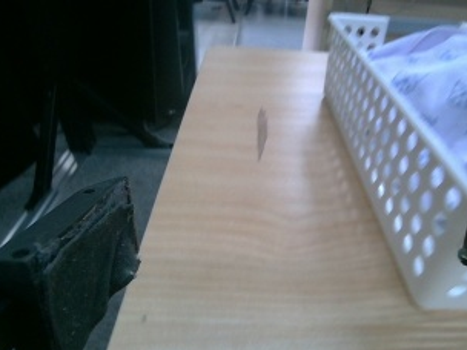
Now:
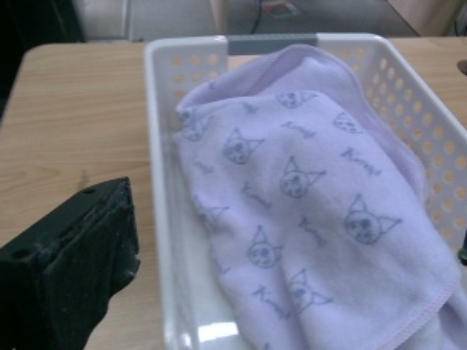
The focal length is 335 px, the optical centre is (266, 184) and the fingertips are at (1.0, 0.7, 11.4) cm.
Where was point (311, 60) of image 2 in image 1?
[458, 36]
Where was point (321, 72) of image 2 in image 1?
out of view
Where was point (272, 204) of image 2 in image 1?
[438, 119]
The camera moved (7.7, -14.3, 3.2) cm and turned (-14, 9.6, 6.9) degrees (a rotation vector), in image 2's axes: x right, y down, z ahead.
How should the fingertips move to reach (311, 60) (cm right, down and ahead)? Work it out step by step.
Same point in image 1: (458, 36)
Lens distortion: small
Corrected for the turn = (458, 36) rotated by (14, -9.6, -6.9) degrees = (388, -80)
Parallax in y = -80 - 60 = -140 px
Pixels from centre = -80 - 184 = -264 px
Depth = (focal length * move down - pixels from centre * move ahead) / parallax = (335 * (-14.3) - (-264) * 3.2) / (-140) = (-4790.5 - (-844.8)) / (-140) = -3945.7 / (-140) = 28.2 cm
Right of the camera = (x - centre x) * depth / focal length = (311 - 266) * 28.2 / 335 = 3.8 cm
Down from the camera = (y - centre y) * depth / focal length = (60 - 184) * 28.2 / 335 = -10.4 cm
Offset = (right, down, depth) - fingertips = (3.8, -10.4, 28.2) - (1.0, 0.7, 11.4) = (2.8, -11.1, 16.8) cm
Between the fingers? no
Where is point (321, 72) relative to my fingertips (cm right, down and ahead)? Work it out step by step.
Same point in image 1: out of view, so can't triangulate
Depth by eye ≈ 26.9 cm
Right of the camera = (x - centre x) * depth / focal length = (321 - 266) * 26.9 / 335 = 4.4 cm
Down from the camera = (y - centre y) * depth / focal length = (72 - 184) * 26.9 / 335 = -9.0 cm
Offset = (right, down, depth) - fingertips = (4.4, -9.0, 26.9) - (1.0, 0.7, 11.4) = (3.4, -9.7, 15.5) cm
Between the fingers? no
